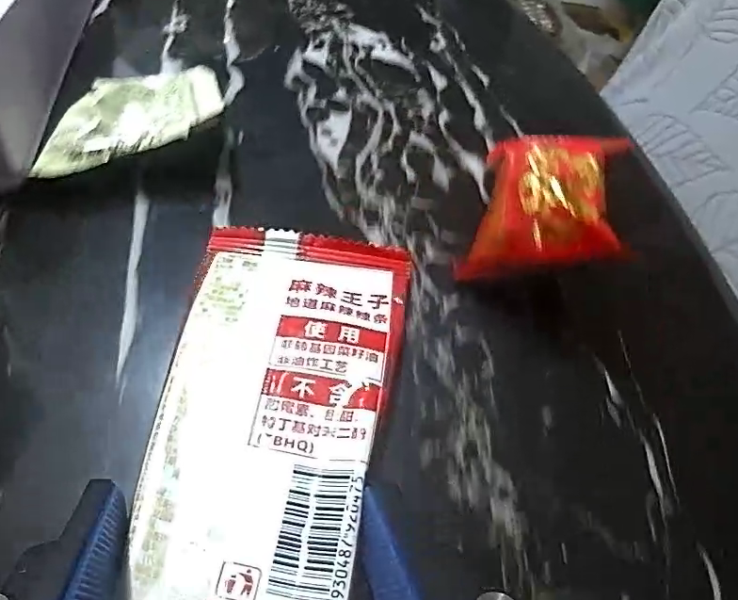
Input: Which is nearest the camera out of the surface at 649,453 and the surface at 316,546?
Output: the surface at 316,546
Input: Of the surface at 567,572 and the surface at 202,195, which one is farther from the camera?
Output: the surface at 202,195
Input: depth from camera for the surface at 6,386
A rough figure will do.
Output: 13 cm
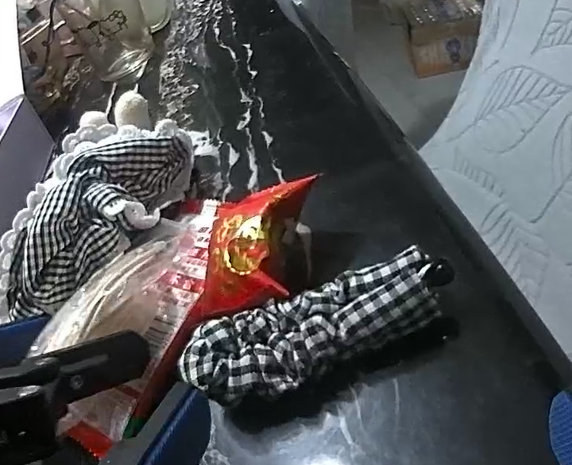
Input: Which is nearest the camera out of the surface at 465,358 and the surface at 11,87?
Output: the surface at 465,358
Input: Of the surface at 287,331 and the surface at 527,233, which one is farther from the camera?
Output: the surface at 527,233
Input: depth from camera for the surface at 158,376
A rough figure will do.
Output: 19 cm
